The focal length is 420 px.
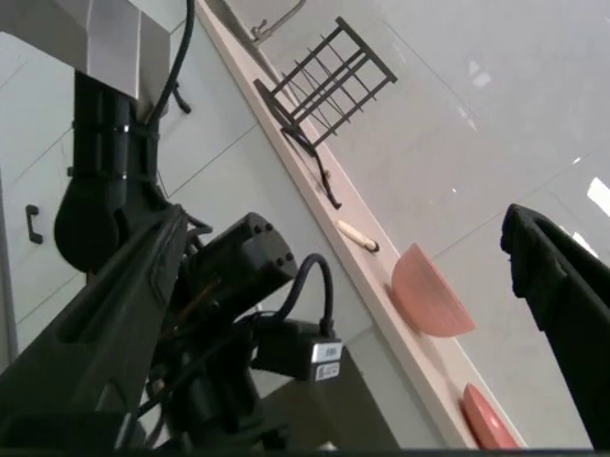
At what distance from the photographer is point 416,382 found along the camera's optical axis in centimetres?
44.6

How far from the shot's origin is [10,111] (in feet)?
3.801

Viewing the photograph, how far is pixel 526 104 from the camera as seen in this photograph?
1.078m

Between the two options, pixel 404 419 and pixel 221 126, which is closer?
pixel 404 419

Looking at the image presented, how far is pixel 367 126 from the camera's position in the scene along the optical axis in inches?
51.49

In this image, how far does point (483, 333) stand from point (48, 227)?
3.336 ft

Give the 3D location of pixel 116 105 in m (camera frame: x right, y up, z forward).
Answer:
(-0.131, 0.085, 0.289)

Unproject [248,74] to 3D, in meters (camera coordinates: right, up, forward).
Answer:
(-0.111, 0.300, 0.806)

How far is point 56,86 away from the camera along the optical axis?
107.7 cm

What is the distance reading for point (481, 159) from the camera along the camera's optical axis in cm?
109.9

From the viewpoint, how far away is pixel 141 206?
0.311 meters

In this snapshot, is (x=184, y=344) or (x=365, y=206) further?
(x=365, y=206)

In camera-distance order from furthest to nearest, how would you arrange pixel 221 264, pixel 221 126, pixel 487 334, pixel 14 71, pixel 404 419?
pixel 14 71, pixel 487 334, pixel 221 126, pixel 404 419, pixel 221 264

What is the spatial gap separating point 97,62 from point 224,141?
0.453m

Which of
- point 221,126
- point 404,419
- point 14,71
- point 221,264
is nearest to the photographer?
point 221,264

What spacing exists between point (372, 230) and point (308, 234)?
1.277 feet

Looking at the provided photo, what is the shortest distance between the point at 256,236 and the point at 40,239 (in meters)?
0.832

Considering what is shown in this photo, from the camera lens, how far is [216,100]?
77.0cm

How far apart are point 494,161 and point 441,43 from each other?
1.437 ft

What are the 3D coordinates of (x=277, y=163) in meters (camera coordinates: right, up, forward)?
(-0.044, 0.102, 0.647)

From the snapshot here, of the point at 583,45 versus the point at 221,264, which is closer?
the point at 221,264

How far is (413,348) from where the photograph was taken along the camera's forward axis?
48.3 cm

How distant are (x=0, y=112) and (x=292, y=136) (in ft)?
3.249
